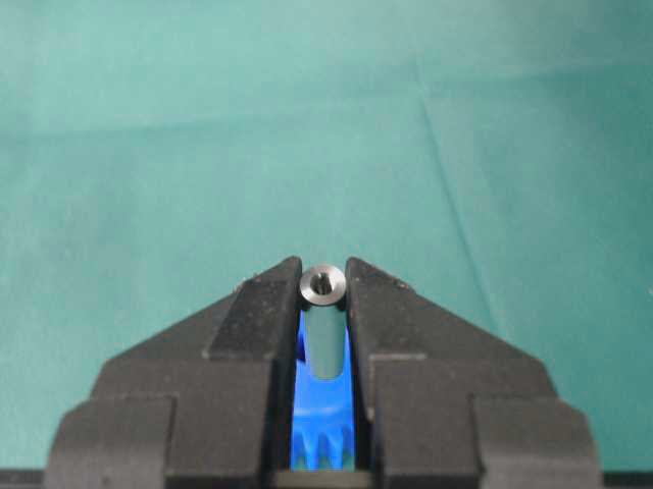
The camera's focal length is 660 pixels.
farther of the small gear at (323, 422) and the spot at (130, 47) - The spot at (130, 47)
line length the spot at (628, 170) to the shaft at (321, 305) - 256 mm
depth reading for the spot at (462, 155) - 342 mm
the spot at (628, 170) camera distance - 336 mm
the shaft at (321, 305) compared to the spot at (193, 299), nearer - The shaft at (321, 305)
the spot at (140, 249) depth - 312 mm
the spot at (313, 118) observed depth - 357 mm
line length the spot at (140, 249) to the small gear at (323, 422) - 135 mm
